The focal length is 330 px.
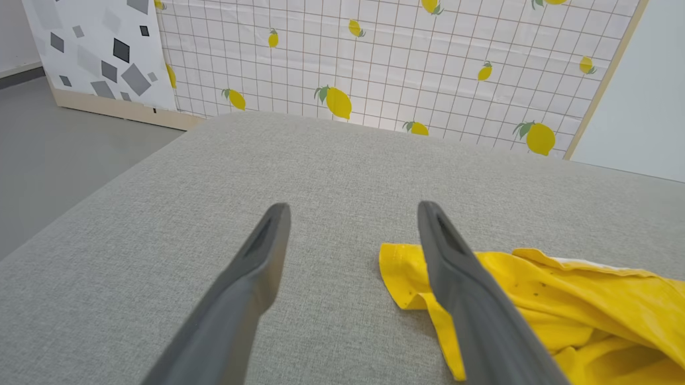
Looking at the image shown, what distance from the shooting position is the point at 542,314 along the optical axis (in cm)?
18.1

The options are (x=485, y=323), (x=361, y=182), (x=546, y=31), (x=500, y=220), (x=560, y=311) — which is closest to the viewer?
(x=485, y=323)

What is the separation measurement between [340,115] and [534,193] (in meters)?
0.697

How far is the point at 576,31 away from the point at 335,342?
2.954ft

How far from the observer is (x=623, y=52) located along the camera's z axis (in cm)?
73.1

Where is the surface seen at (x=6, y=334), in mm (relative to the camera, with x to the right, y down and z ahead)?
(-204, 87, 183)

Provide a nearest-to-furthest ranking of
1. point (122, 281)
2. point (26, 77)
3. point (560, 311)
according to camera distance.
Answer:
point (560, 311)
point (122, 281)
point (26, 77)

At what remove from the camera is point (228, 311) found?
2.71 inches

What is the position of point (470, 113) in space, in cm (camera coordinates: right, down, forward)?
(35.3, -22.0, 88.4)

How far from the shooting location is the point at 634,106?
3.092 ft

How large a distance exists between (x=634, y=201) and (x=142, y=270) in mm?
484

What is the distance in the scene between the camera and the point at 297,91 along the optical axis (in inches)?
37.40

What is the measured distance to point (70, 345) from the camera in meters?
0.182

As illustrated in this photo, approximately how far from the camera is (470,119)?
89.2 cm

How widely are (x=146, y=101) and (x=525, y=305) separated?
4.078 ft

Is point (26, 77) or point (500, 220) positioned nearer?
point (500, 220)

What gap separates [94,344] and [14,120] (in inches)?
56.41

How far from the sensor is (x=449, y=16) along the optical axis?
0.767 m

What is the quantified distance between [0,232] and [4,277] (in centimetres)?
71.4

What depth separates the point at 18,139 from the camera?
100.0cm

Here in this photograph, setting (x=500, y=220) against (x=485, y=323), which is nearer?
(x=485, y=323)

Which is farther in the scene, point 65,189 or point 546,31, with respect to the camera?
point 65,189

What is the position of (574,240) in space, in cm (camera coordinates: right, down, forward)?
(20.3, 4.2, 27.8)
